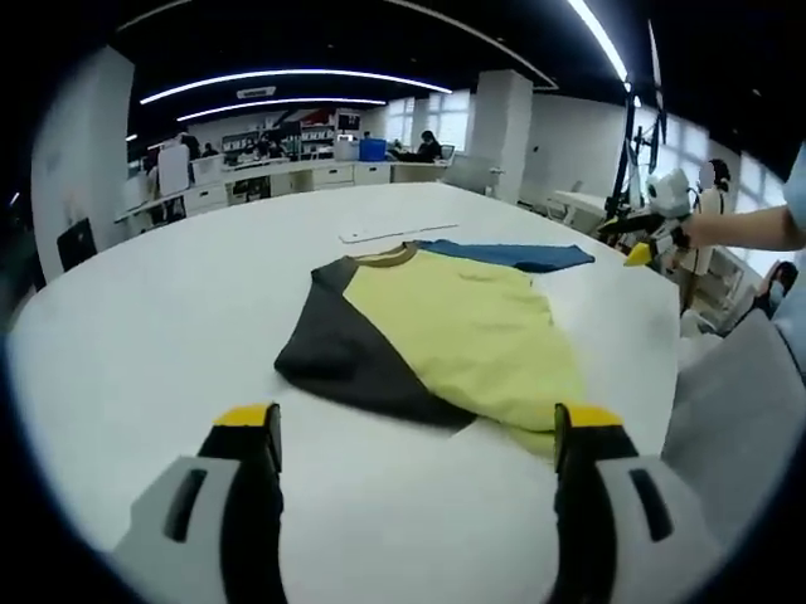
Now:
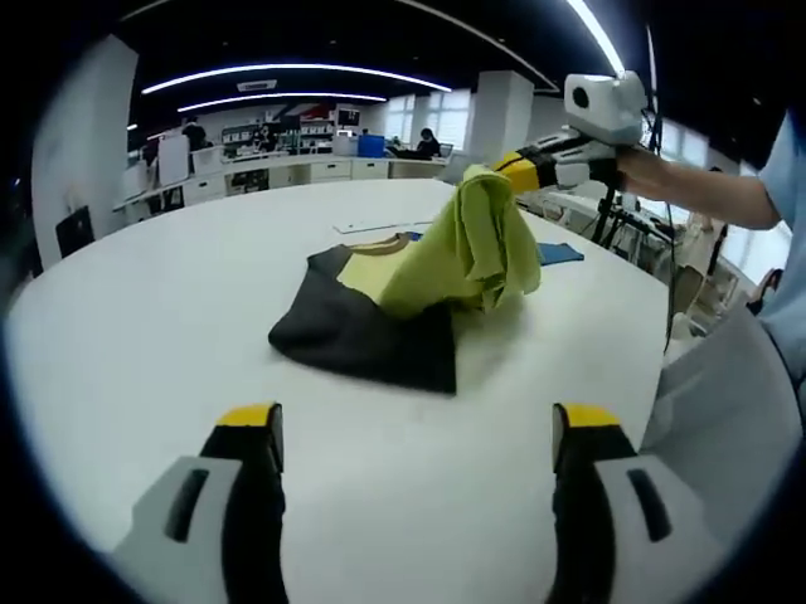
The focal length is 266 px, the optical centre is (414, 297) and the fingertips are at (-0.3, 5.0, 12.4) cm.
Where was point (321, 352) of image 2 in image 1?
[328, 377]
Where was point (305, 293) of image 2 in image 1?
[311, 311]
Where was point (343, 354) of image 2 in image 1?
[352, 378]
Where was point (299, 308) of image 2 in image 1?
[304, 328]
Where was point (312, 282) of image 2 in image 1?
[318, 298]
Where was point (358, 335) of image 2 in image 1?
[366, 354]
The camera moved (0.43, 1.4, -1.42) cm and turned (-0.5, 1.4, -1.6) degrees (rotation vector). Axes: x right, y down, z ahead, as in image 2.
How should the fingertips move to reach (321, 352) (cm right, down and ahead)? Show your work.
Same point in image 1: (328, 377)
Lens distortion: small
Without the rotation = (328, 377) rotated by (0.5, -1.4, 1.6) degrees = (319, 373)
Parallax in y = 373 - 352 = 21 px
Pixels from centre = 373 - 297 = 76 px
Depth = (focal length × move down - pixels from centre × move ahead) / parallax = (266 × 1.4 - 76 × (-1.42)) / 21 = (372.4 - (-107.92)) / 21 = 480.32 / 21 = 22.9 cm
Right of the camera ≈ -8.5 cm
Down from the camera ≈ 5.1 cm
Offset = (right, down, depth) - fingertips = (-8.5, 5.1, 22.9) - (-0.3, 5.0, 12.4) = (-8.2, 0.1, 10.5) cm
Would the fingertips close on that exact spot? no
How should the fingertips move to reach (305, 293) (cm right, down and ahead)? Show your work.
Same point in image 1: (311, 311)
Lens distortion: small
Without the rotation = (311, 311) rotated by (0.5, -1.4, 1.6) degrees = (303, 306)
Parallax in y = 306 - 293 = 13 px
Pixels from centre = 306 - 297 = 9 px
Depth = (focal length × move down - pixels from centre × move ahead) / parallax = (266 × 1.4 - 9 × (-1.42)) / 13 = (372.4 - (-12.78)) / 13 = 385.18 / 13 = 29.6 cm
Right of the camera ≈ -12.9 cm
Down from the camera ≈ -0.4 cm
Offset = (right, down, depth) - fingertips = (-12.9, -0.4, 29.6) - (-0.3, 5.0, 12.4) = (-12.6, -5.4, 17.2) cm
Would the fingertips close on that exact spot? no
